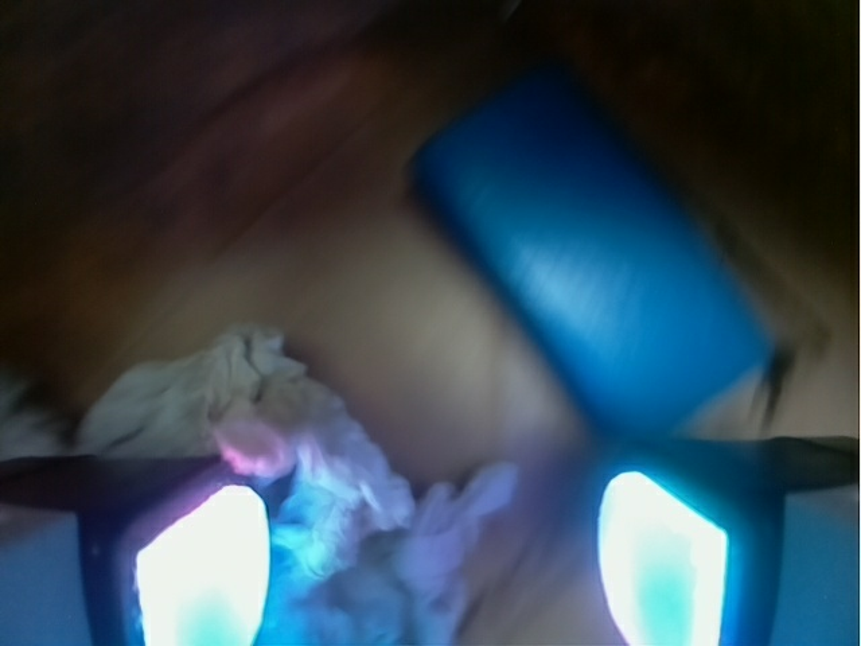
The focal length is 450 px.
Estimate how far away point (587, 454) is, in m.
0.093
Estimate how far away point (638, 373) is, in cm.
8.7
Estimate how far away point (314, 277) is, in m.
0.096
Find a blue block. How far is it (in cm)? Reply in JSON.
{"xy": [632, 306], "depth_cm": 8.8}
